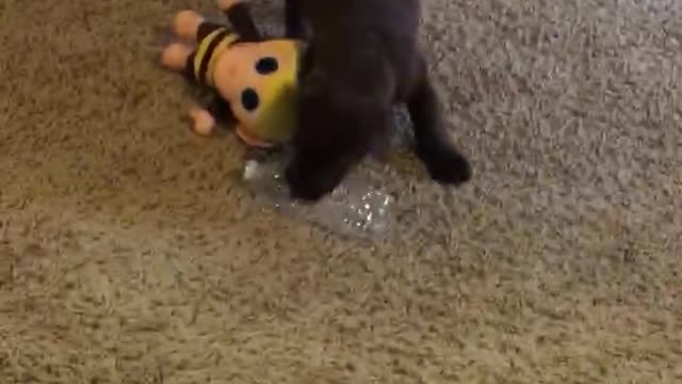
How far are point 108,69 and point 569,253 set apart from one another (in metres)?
0.64

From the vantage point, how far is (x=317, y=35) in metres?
1.37

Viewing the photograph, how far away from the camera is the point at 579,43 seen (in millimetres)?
1695

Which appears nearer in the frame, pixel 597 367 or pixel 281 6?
pixel 597 367

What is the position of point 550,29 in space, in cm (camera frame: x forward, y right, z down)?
(171, 31, -24)

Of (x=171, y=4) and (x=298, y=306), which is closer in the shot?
(x=298, y=306)

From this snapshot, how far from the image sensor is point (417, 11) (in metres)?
1.42

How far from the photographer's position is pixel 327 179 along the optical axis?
1.35 m

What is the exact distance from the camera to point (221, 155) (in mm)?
1458

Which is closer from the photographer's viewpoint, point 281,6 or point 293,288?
point 293,288

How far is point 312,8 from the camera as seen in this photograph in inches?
54.9

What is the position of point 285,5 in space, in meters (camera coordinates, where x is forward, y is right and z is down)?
(1.59, -0.08, -0.25)

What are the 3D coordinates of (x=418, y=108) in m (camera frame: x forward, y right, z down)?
(1.44, 0.10, -0.10)

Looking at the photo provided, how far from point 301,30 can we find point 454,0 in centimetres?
30

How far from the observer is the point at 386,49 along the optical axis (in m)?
1.33

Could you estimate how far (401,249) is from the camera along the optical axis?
54.2 inches

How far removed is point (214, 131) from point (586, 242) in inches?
19.0

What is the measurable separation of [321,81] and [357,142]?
0.08 m

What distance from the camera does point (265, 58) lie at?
1.42 m

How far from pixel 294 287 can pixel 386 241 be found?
0.43ft
